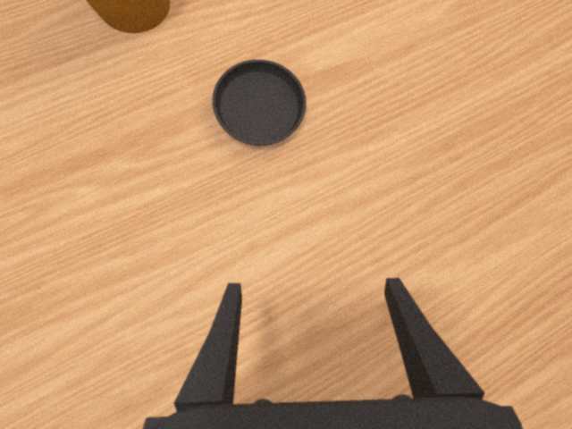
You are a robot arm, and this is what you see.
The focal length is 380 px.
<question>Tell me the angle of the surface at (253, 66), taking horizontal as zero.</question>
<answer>~68°</answer>
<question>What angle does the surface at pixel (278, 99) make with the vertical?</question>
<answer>~90°</answer>
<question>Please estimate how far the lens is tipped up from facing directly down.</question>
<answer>~14°</answer>
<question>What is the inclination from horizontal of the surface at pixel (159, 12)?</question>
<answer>~79°</answer>
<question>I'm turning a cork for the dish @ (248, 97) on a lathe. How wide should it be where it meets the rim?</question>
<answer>~6 cm</answer>
